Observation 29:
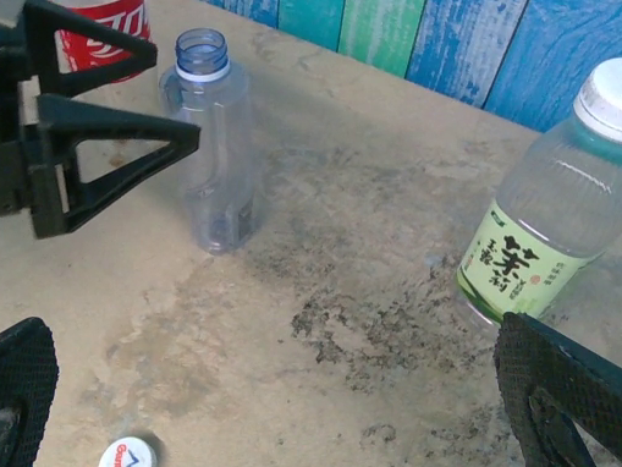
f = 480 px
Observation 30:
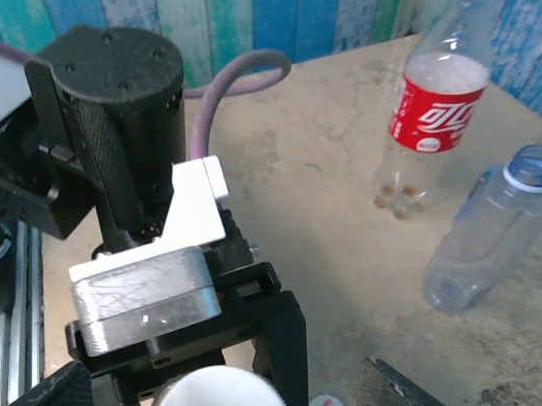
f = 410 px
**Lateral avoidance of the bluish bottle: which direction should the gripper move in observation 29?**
right

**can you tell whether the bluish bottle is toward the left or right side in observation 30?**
right

